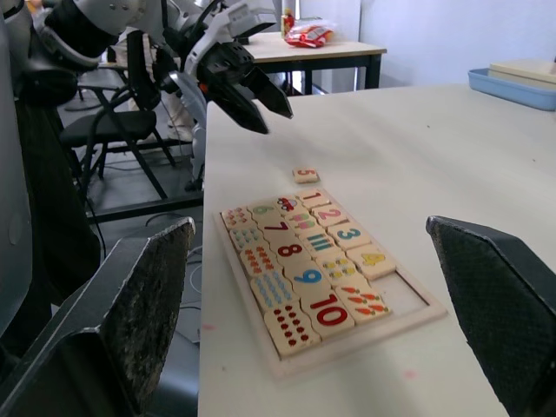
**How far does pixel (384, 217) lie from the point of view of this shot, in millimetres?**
Around 333 mm.

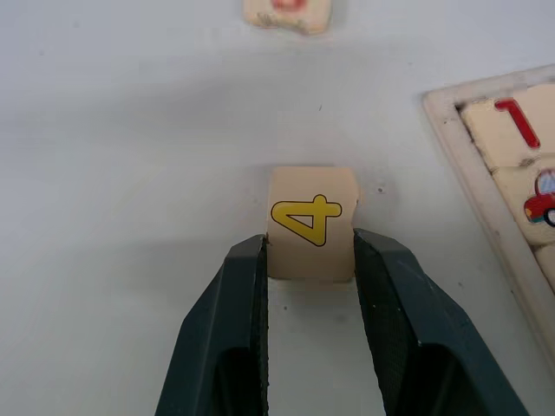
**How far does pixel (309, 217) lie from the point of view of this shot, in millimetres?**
Around 100 mm.

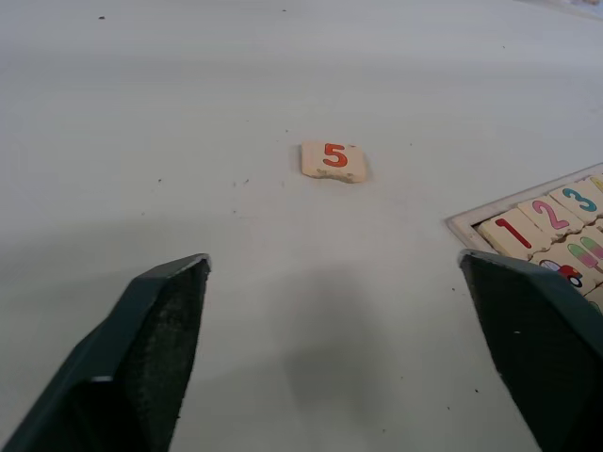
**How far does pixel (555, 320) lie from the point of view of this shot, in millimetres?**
Around 66 mm.

